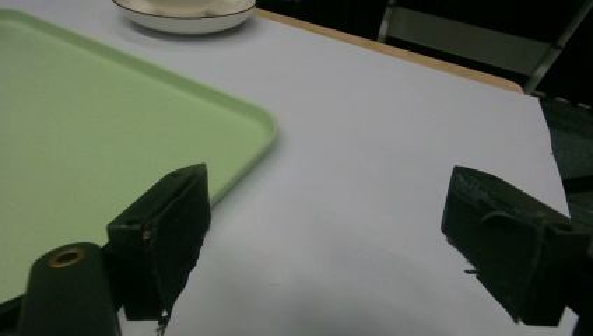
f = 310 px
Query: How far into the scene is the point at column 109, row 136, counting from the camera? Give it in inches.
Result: 8.7 inches
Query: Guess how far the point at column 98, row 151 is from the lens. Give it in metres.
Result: 0.209 metres
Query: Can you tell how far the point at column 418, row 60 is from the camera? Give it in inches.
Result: 17.7 inches
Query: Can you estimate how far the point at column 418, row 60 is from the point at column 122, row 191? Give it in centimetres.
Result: 42.7 centimetres
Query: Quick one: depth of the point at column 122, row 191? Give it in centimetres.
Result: 18.7 centimetres
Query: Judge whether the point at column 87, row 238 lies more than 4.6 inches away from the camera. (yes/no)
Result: yes
